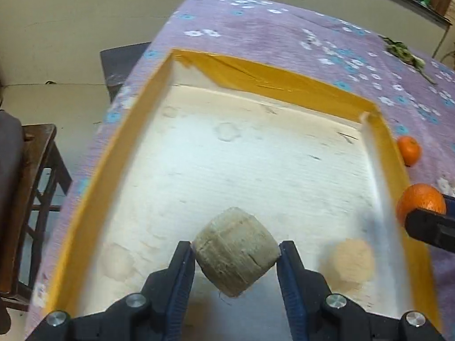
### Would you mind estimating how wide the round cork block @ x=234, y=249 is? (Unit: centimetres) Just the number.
3.0

